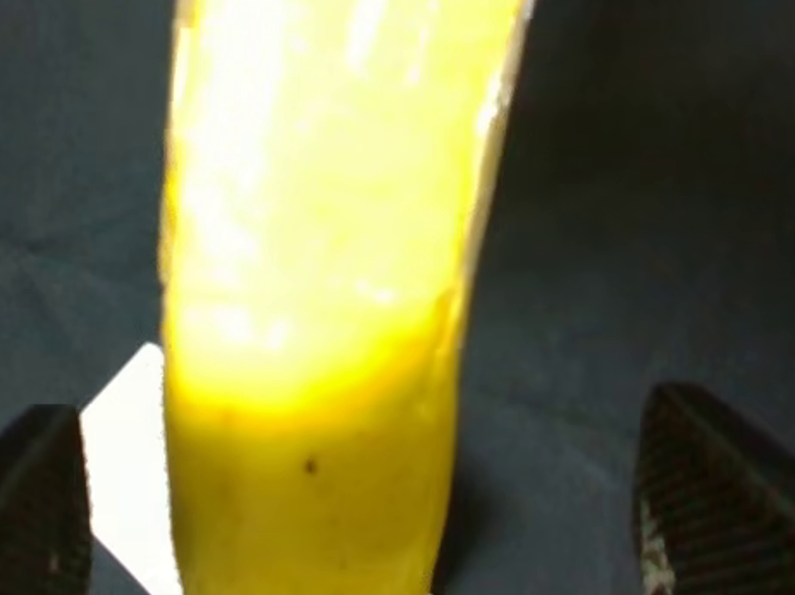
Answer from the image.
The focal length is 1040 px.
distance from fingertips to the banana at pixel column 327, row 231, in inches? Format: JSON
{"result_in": 1.7}

